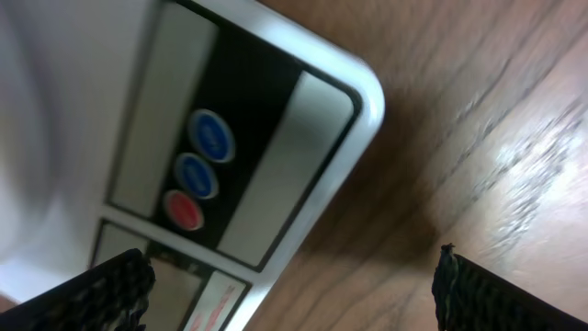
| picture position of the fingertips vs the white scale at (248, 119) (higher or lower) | lower |
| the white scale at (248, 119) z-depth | 7.9 cm |
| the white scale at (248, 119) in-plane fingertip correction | 1.2 cm to the left and 4.9 cm up |
